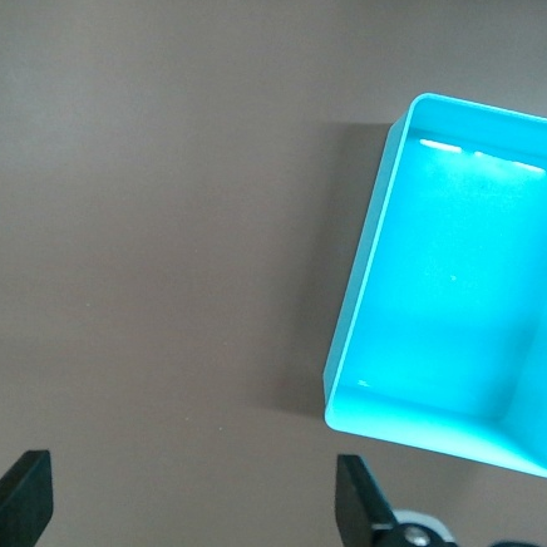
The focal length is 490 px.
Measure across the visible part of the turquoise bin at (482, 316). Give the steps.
Actual size: about 32.3 cm
Edges: (449, 454), (526, 116)
Apparent size = sqrt((526 - 449)^2 + (454 - 116)^2) = 347 px
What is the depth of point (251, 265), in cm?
55.4
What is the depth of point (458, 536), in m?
0.599
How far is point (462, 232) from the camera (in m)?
0.535
